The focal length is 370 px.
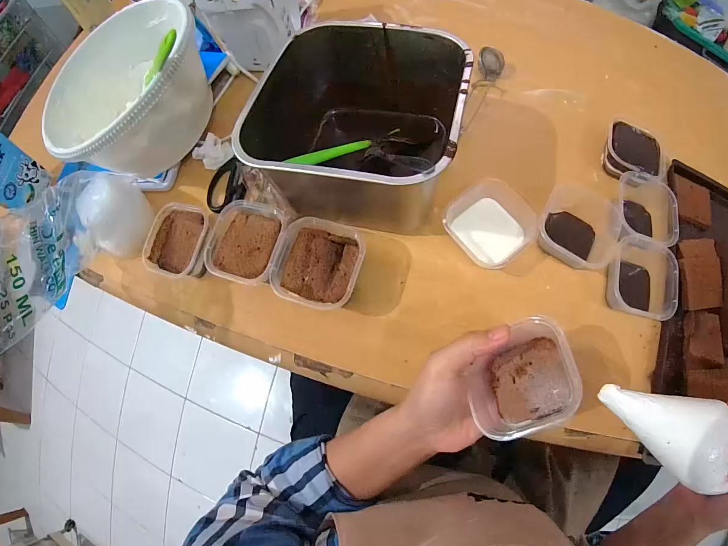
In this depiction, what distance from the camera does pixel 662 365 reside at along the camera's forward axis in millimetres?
274

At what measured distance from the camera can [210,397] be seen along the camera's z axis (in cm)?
109.0

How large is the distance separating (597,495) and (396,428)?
0.405m

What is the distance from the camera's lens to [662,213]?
33.2 cm

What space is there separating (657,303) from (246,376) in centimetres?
108.6

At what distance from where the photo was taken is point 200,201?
1.339 feet

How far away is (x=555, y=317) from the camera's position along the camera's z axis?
324mm

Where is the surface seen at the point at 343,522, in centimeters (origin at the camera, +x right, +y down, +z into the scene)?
(-2.1, 18.0, 22.6)

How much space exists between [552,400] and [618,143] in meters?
0.294

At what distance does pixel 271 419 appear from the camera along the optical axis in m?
1.048

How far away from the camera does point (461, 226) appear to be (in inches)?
13.85

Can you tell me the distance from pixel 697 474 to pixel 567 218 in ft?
0.940

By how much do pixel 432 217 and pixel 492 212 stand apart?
61 millimetres

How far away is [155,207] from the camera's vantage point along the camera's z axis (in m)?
0.426

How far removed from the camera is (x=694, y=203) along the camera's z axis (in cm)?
31.8

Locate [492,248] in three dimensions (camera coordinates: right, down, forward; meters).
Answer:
(0.122, -0.024, 0.341)

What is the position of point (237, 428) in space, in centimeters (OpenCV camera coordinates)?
(-41.3, 47.5, 105.3)
